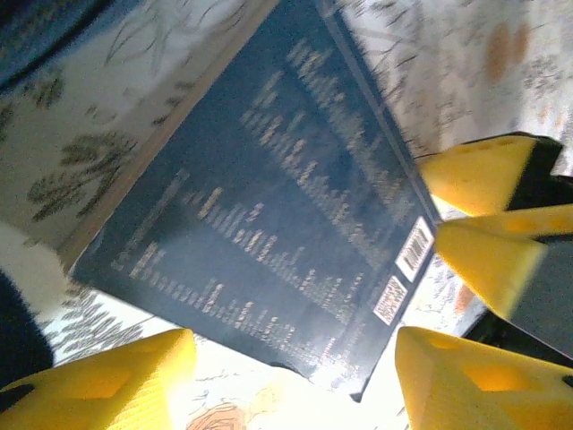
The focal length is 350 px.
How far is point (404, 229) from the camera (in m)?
0.195
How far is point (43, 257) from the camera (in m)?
0.096
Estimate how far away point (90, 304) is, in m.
0.107
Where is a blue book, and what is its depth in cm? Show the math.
Location: (273, 232)
Edges: (213, 340), (359, 51)
Size in the image = √((359 - 213)² + (340 - 51)²) = 324 px
Physical size ≈ 12.5 cm
Distance = focal length × physical size / size in the image = 350 × 12.5 / 324 = 13.5 cm
